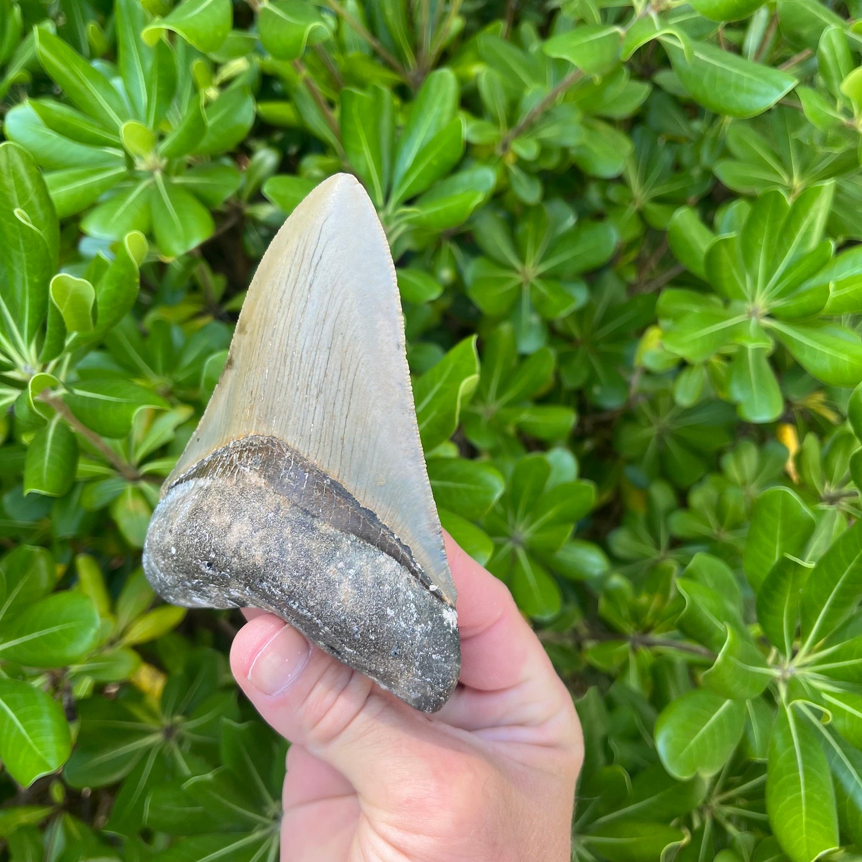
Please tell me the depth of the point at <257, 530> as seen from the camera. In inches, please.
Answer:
Maybe 9.3 inches.
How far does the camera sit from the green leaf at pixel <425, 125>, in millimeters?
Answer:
328 millimeters.
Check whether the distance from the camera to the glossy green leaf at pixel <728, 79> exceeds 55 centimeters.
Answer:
No
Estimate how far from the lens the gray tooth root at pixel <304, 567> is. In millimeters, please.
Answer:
Maybe 234 millimeters.
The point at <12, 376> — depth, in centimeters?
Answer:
It's roughly 28.3 centimeters from the lens.
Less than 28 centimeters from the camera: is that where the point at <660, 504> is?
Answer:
No
